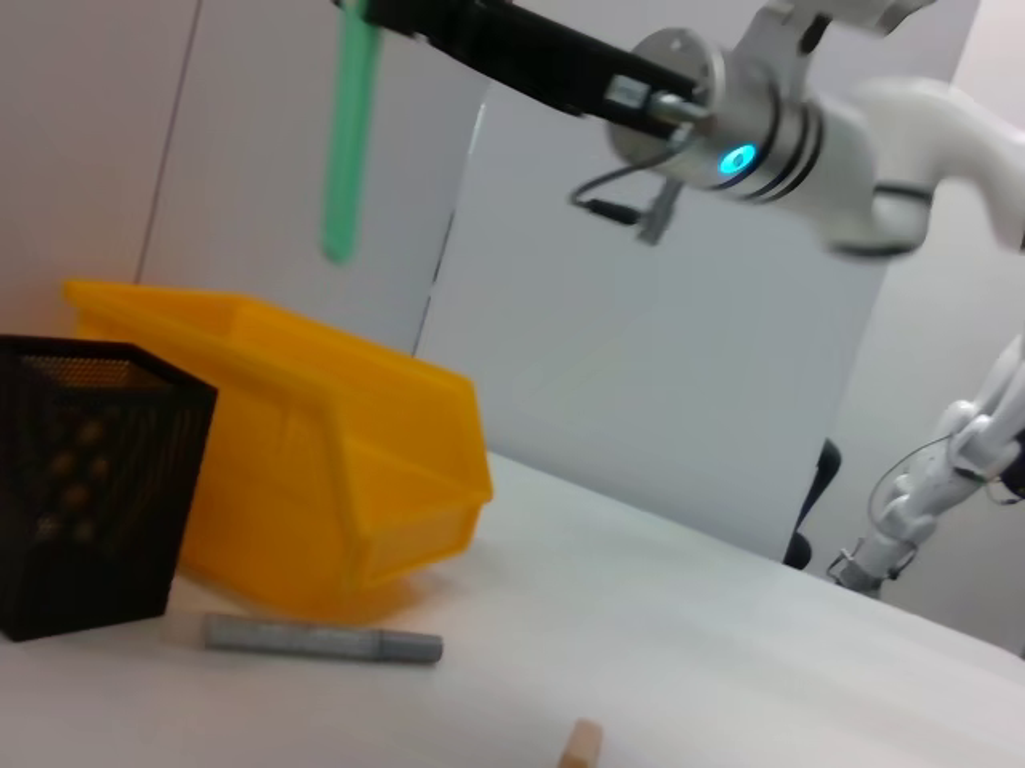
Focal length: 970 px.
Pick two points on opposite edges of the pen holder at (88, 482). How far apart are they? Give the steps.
True size ≈ 13.0 cm
Edge pixels: (108, 343), (108, 624)
Apparent size = 624 - 343 = 281 px
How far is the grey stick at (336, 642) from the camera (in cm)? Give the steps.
True size ≈ 11.3 cm
Edge pixels: (202, 630), (442, 653)
Apparent size = √((442 - 202)² + (653 - 630)²) = 241 px
Distance from the camera = focal length × true size / apparent size = 970 × 11.3 / 241 = 45.5 cm
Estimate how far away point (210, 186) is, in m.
0.64
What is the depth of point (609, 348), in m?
0.93
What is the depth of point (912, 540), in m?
1.92
